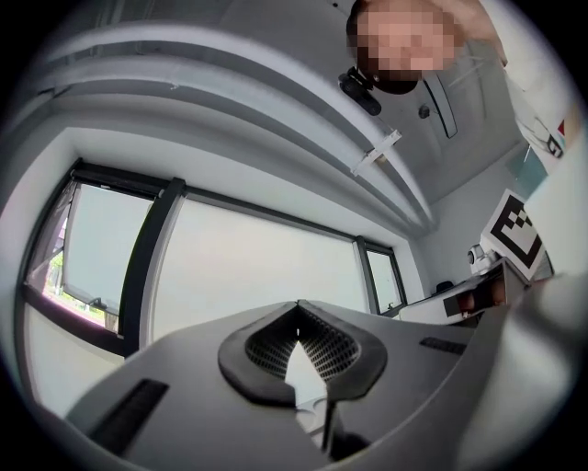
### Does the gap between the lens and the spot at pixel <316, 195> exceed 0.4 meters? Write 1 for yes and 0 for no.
1

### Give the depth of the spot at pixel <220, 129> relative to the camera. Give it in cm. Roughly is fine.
64 centimeters from the camera.

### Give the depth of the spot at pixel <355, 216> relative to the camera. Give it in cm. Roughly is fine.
Approximately 109 centimeters.

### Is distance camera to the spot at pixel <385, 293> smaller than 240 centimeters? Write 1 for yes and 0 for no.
1

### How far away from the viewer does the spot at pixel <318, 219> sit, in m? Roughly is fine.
1.12 meters.

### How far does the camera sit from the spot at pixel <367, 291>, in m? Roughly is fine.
1.17 meters or so.

